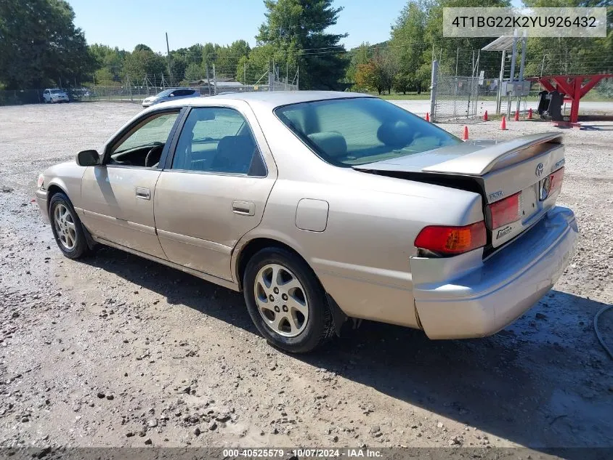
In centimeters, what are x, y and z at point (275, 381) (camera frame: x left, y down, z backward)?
(19, 93, -309)

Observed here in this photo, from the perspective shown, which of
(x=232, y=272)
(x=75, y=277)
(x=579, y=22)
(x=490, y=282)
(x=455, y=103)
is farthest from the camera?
(x=579, y=22)

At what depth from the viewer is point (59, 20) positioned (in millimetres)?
62601

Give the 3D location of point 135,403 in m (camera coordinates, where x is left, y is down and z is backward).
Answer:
(0.99, 1.00, -2.92)

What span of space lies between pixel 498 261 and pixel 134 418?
218cm

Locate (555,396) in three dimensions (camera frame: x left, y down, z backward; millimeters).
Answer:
(-1387, 927, -2814)

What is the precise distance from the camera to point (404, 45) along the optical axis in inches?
2722

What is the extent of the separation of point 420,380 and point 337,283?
799 millimetres

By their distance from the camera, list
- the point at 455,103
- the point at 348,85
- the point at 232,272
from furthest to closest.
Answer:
the point at 348,85 → the point at 455,103 → the point at 232,272

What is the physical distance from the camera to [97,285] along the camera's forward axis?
4694mm

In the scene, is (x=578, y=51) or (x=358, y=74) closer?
(x=578, y=51)

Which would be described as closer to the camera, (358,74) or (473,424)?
(473,424)

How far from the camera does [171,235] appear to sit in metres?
3.89

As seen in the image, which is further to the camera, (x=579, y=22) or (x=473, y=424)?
(x=579, y=22)

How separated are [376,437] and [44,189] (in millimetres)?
4536

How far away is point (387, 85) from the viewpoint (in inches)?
2724

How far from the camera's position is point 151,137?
12395 mm

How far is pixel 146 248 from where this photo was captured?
14.0 ft

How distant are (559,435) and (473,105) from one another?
22139 mm

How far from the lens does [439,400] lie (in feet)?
9.31

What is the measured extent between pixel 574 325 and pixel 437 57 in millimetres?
61099

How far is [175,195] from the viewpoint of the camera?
380 centimetres

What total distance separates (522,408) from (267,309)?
5.37 ft
